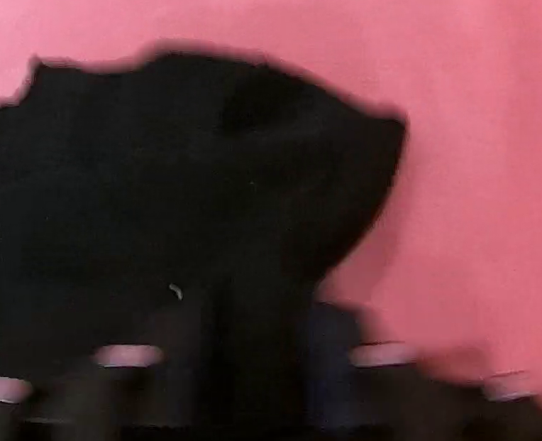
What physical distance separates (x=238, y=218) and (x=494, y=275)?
7.7cm

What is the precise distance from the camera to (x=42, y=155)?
14.8 centimetres

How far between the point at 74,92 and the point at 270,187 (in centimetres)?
9.6

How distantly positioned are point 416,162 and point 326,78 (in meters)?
0.05

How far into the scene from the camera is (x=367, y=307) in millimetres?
121

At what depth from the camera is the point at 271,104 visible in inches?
5.25

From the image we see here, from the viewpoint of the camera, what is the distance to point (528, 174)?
0.12 meters

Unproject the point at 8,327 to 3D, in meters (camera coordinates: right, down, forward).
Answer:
(-0.089, 0.040, 0.127)

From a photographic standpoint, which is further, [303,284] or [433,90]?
[433,90]

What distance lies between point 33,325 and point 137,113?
0.259 feet

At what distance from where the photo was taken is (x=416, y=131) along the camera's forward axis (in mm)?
139

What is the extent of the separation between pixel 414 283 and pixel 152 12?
0.576 ft

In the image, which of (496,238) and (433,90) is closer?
(496,238)

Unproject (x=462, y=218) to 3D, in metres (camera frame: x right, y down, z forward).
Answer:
(0.058, 0.001, 0.125)

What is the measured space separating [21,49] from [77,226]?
170 millimetres

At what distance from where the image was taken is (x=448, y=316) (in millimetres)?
115

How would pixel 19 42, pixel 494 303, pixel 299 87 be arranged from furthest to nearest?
pixel 19 42, pixel 299 87, pixel 494 303

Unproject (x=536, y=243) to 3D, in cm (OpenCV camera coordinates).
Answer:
(8.1, 1.0, 11.6)

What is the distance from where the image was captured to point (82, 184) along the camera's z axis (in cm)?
13.0

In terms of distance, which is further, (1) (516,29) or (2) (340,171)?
(1) (516,29)

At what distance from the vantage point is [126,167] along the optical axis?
127mm

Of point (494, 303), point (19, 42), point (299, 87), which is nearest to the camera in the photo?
point (494, 303)

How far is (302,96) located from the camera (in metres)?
0.14
